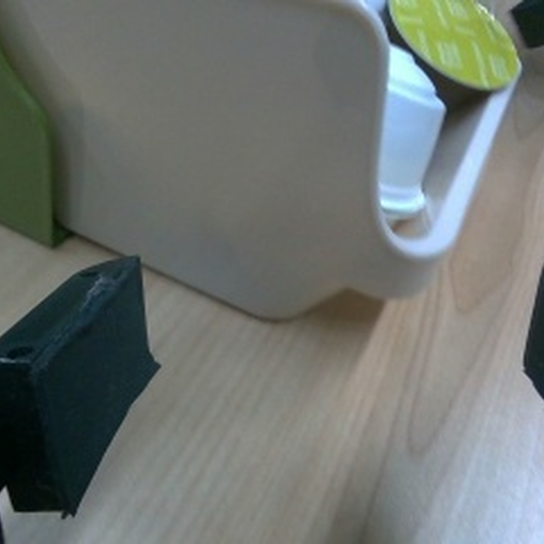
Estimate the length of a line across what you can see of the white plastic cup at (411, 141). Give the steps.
Real size ≈ 4.0 cm
Edges: (403, 218), (419, 69)
Size in pixels = √((419 − 403)² + (218 − 69)²) = 150 px
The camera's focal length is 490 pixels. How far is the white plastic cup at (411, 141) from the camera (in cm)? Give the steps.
Depth = focal length × real size ÷ size in pixels = 490 × 4.0 ÷ 150 = 13.1 cm
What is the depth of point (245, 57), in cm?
9.9
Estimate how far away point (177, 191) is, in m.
0.143
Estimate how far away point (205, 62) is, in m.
0.105
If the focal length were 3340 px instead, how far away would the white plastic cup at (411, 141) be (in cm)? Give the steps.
Depth = focal length × real size ÷ size in pixels = 3340 × 4.0 ÷ 150 = 89.1 cm
